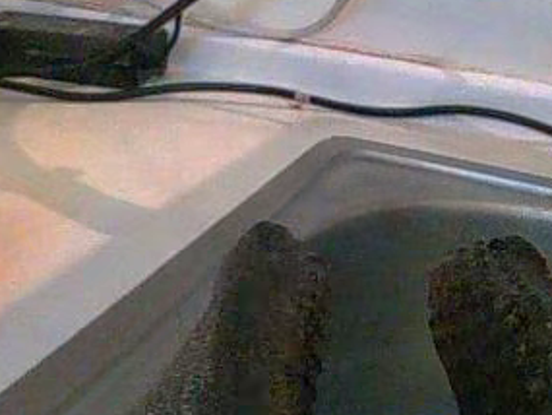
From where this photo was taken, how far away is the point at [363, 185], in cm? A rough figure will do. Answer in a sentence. Measured from the camera, the point at [363, 185] is 40 cm away.
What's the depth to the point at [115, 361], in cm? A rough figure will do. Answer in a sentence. The point at [115, 361] sits 25 cm from the camera.
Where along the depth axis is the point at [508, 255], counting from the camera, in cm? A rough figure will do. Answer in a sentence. The depth of the point at [508, 255] is 10 cm.
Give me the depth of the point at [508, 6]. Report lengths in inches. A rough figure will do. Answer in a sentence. The point at [508, 6] sits 18 in from the camera.
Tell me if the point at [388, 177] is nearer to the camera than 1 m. Yes.
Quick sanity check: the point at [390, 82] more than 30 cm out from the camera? Yes.
